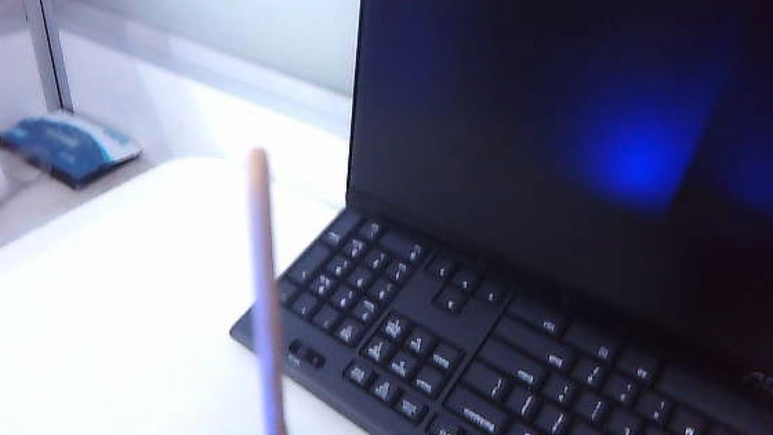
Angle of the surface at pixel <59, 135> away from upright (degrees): 88°
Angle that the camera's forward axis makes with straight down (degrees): 55°
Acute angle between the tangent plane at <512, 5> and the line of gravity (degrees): 1°
